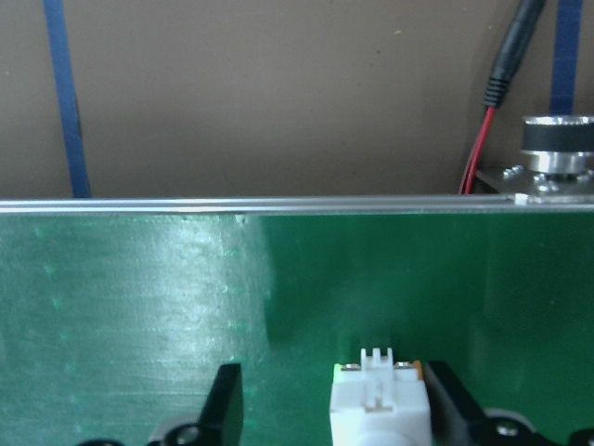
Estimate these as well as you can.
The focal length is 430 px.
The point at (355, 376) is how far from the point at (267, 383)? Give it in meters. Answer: Around 0.043 m.
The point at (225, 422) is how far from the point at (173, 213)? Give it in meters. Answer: Around 0.075 m.
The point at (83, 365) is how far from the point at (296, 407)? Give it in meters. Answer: Around 0.091 m.
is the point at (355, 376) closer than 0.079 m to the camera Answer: No.
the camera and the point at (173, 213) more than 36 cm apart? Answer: No.
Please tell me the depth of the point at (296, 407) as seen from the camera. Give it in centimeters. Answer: The point at (296, 407) sits about 17.2 cm away.
